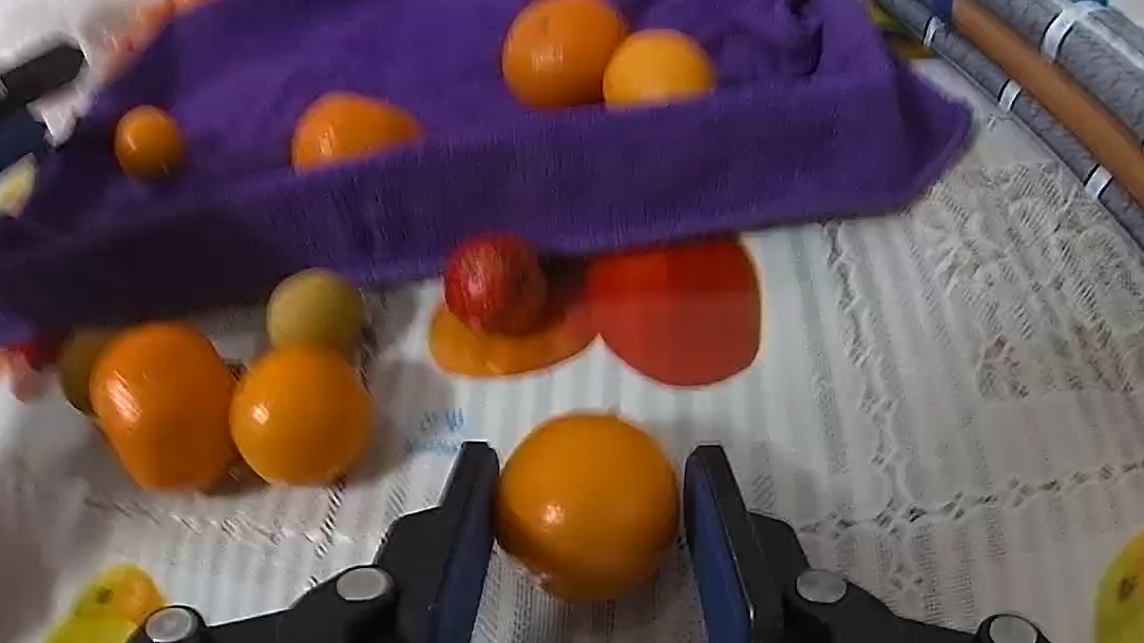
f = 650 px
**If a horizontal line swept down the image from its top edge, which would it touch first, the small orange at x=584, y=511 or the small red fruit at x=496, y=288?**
the small red fruit

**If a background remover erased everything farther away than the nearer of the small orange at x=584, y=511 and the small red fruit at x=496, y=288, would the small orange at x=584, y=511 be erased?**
no

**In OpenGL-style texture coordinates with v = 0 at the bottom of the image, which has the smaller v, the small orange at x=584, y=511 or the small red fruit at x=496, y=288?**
the small orange

